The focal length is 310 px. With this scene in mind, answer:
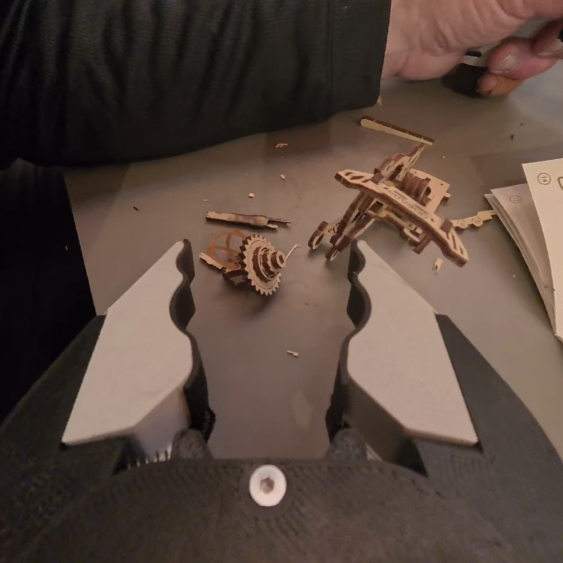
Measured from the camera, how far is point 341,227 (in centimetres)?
16.5

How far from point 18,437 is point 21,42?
0.751 feet

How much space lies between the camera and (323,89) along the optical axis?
20.0cm

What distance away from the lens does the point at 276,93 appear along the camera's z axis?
7.95 inches

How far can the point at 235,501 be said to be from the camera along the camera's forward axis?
49mm

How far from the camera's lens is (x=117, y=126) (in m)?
0.205

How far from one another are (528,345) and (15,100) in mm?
323

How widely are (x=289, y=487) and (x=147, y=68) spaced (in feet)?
0.750

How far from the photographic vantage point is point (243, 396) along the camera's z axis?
16.2cm

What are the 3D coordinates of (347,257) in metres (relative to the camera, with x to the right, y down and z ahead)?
(0.040, -0.016, 0.189)

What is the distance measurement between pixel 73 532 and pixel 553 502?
75 mm

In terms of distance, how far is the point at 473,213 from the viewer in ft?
0.630

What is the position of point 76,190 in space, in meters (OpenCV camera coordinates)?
(-0.159, -0.072, 0.234)

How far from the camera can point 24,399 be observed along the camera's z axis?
65 millimetres

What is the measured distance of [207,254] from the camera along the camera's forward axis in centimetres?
19.9

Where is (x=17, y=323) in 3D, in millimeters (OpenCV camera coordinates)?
(-198, 30, 229)

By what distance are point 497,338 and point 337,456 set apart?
142 millimetres

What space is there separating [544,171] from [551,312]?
0.070m
